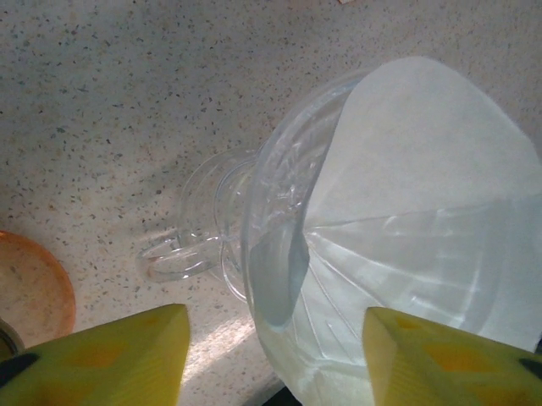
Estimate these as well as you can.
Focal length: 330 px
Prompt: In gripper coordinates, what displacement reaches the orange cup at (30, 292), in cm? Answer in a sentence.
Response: Move the gripper 15.5 centimeters left, 7.2 centimeters down and 8.8 centimeters forward.

